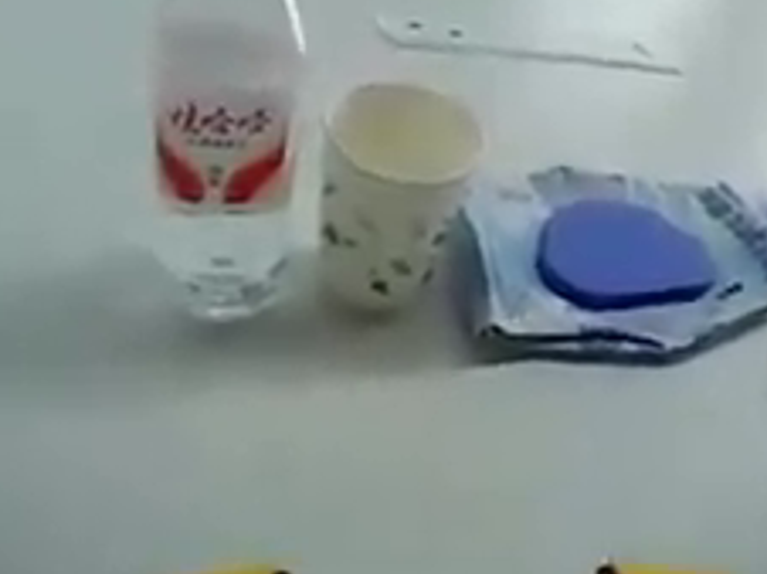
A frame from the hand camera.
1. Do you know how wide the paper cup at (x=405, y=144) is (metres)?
0.052 m.
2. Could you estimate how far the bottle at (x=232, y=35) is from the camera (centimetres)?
21.2 cm.
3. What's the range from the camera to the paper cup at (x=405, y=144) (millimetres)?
318 mm.
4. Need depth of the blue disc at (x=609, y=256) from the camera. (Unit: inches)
14.2 in.
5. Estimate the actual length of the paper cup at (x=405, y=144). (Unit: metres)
0.100 m.
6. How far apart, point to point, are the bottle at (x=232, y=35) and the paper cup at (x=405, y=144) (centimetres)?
11.8 cm.
